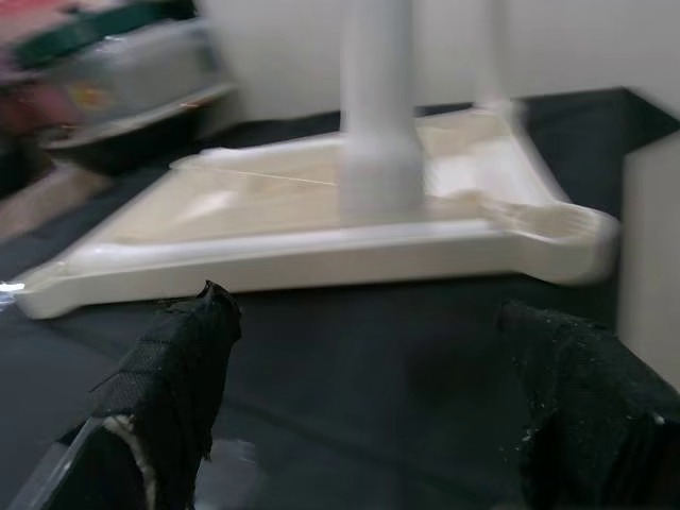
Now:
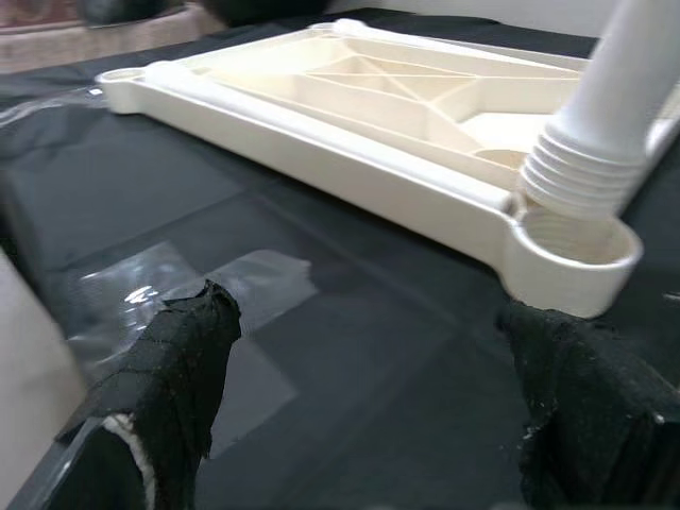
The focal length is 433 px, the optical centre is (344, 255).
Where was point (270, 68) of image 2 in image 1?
[154, 223]
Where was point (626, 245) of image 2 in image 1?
hidden
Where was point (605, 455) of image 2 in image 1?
on the gripper
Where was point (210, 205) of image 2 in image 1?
hidden
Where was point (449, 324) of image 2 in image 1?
[387, 472]
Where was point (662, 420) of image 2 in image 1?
on the gripper
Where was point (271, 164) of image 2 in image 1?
hidden
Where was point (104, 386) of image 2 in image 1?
on the gripper
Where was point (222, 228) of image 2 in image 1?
hidden
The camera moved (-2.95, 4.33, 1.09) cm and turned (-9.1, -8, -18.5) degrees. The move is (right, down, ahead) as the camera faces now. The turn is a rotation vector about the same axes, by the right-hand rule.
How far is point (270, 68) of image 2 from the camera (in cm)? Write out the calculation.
Same point in image 1: (154, 223)
Lens distortion: small
Corrected for the turn = (154, 223) rotated by (9.1, 8, 18.5) degrees = (247, 108)
Parallax in y = 108 − 68 = 40 px
Pixels from centre = 108 − 255 = -147 px
Depth = (focal length × move down − pixels from centre × move ahead) / parallax = (433 × 4.33 − (-147) × 1.09) / 40 = (1874.89 − (-160.23)) / 40 = 2035.12 / 40 = 50.9 cm
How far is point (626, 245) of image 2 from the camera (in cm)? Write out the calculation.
Same point in image 1: hidden, so can't triangulate
Estimated depth ≈ 19.9 cm
